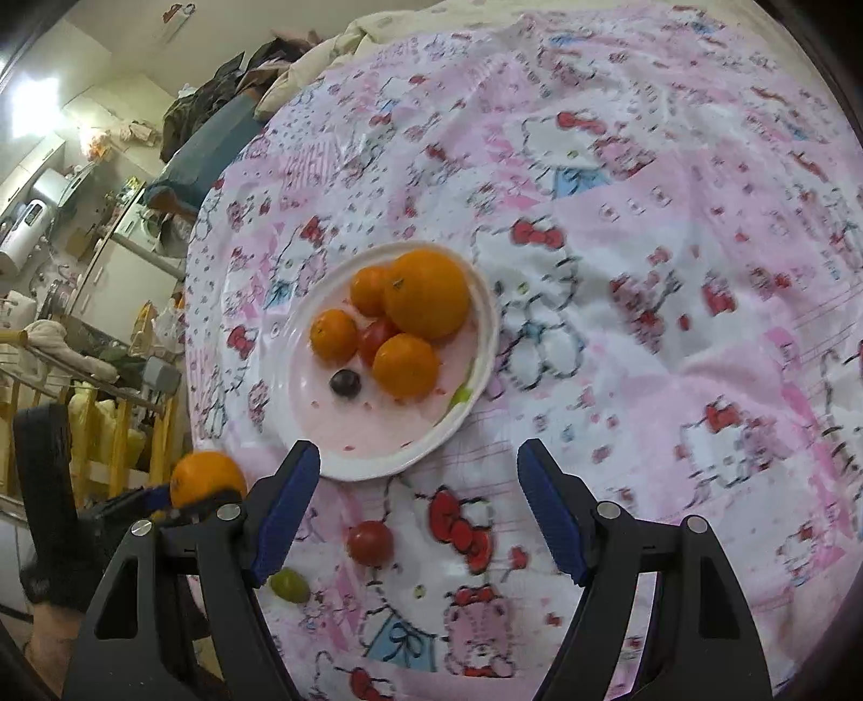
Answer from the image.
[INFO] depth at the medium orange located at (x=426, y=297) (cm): 21.1
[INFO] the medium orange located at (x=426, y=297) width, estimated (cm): 5.7
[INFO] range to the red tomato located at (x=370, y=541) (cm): 19.3
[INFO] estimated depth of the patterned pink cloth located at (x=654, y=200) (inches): 6.9
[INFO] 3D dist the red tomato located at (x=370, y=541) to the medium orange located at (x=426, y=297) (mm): 163
